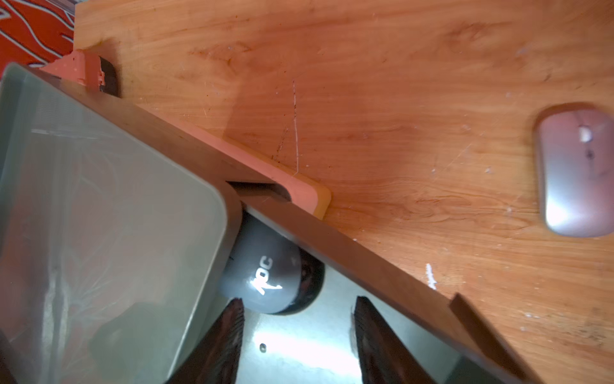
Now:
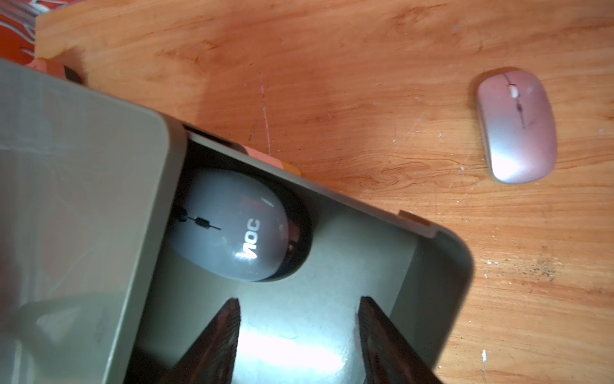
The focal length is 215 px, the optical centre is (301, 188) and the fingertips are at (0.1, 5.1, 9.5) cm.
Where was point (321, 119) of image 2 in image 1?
[355, 137]
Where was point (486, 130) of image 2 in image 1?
[545, 173]
